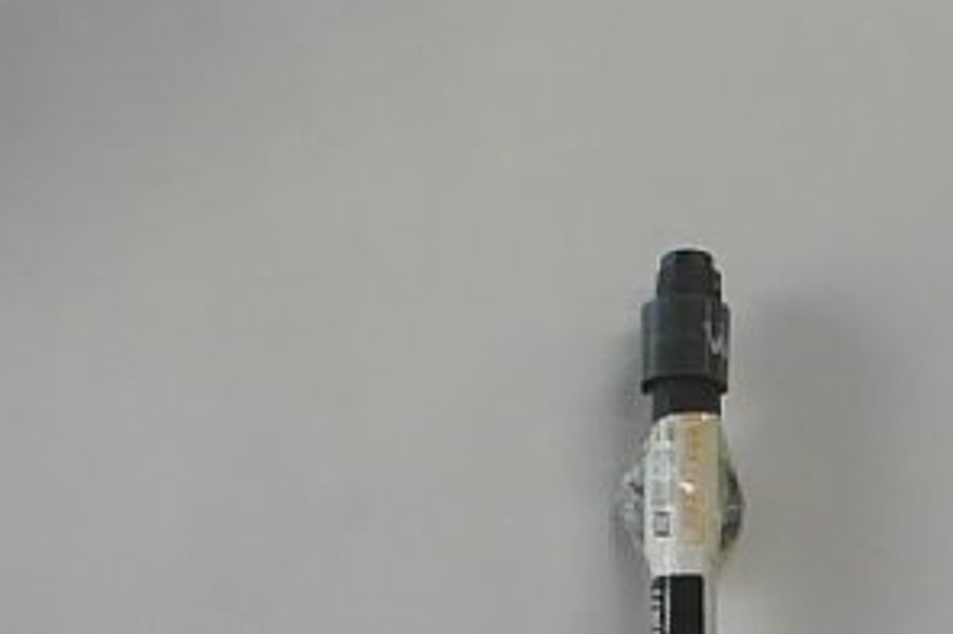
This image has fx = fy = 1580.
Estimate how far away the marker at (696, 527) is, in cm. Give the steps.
Physical size ≈ 2.3 cm
Edge pixels: (639, 527), (735, 527)
Apparent size = 735 − 639 = 96 px
Depth = focal length × physical size / apparent size = 1580 × 2.3 / 96 = 37.9 cm
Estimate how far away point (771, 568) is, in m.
0.382
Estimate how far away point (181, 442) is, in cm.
39.6
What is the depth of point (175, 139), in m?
0.416
